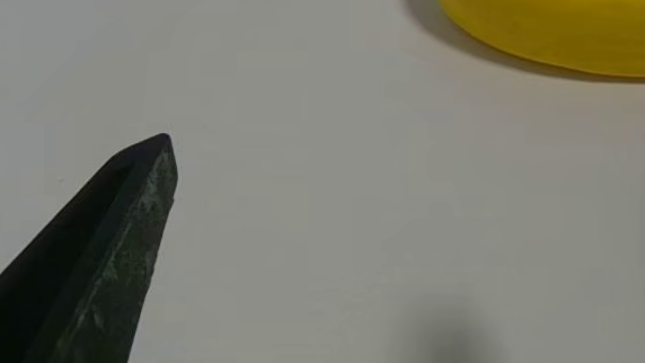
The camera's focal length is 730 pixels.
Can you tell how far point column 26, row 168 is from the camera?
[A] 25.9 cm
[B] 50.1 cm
A
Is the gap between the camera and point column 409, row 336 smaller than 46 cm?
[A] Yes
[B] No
A
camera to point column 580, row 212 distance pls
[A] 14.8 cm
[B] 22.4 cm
B
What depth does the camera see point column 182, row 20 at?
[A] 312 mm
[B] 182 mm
A
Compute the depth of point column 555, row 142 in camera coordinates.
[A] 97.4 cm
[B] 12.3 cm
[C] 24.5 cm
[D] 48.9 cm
C
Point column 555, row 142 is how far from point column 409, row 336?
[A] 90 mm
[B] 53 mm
A
